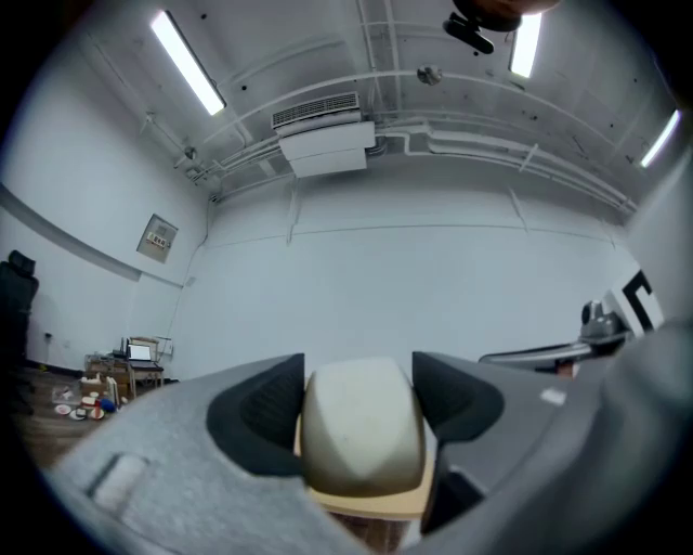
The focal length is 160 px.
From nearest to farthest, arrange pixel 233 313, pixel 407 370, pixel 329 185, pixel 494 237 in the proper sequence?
pixel 407 370
pixel 494 237
pixel 233 313
pixel 329 185

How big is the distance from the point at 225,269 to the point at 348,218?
157.7cm

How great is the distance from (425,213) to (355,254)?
30.97 inches

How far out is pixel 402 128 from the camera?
1.124 meters

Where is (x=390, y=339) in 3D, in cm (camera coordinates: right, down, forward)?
(29.8, 47.2, 115.5)

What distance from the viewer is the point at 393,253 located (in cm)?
136.6

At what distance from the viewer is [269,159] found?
5.693 feet

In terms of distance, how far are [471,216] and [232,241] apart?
2.774 metres

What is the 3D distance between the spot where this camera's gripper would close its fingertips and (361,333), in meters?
1.169

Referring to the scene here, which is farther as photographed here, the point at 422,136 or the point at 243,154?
the point at 243,154

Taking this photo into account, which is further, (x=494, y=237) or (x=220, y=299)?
(x=220, y=299)

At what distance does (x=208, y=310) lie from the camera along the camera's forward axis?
5.163 feet

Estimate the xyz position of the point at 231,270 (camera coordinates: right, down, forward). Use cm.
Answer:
(-140.9, -7.2, 168.8)

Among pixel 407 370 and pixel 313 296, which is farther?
pixel 313 296

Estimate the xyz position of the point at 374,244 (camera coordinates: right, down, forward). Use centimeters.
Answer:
(21.1, -28.5, 142.7)

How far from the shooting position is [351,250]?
145.2 cm

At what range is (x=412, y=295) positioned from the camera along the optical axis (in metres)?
1.224

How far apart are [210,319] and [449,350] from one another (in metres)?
2.400

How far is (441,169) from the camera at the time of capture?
62.46 inches

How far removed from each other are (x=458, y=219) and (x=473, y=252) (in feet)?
1.163

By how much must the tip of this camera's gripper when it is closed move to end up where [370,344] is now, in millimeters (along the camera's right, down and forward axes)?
(146, 456, 1063)

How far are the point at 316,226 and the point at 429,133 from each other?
1368 millimetres

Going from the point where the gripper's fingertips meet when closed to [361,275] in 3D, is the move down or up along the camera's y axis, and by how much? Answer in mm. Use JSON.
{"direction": "up", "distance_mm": 59}

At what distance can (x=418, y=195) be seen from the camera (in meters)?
1.519

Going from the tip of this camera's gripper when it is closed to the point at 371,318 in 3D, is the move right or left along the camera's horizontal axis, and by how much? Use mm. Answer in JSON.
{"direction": "right", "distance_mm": 159}

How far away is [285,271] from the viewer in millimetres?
1522

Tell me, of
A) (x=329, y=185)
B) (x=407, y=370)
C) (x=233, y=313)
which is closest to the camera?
(x=407, y=370)
